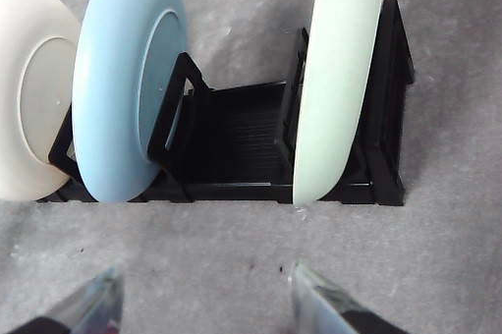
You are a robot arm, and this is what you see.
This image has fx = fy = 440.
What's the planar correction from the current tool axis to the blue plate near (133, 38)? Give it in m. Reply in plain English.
To line the gripper up with the blue plate near (133, 38) in its own frame, it should move 0.047 m to the left and 0.060 m up.
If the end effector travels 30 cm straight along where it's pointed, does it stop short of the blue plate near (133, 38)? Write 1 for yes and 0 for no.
0
